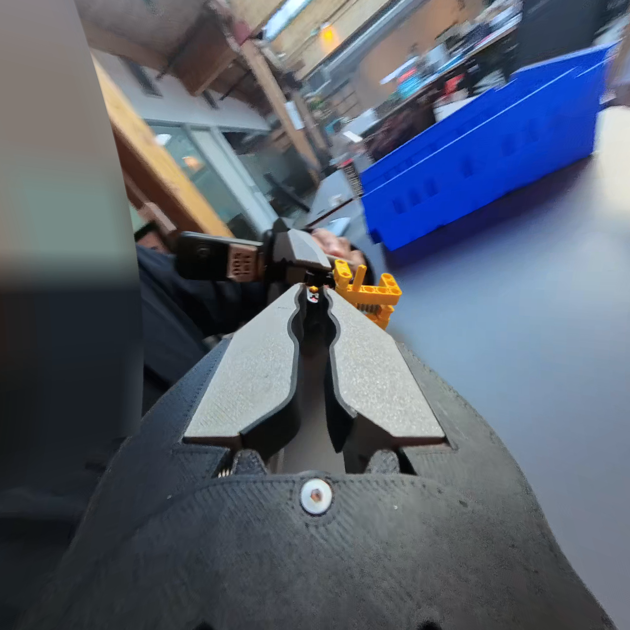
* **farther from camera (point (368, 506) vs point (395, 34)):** Point (395, 34)
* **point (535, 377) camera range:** 18 centimetres
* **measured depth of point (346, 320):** 11 centimetres
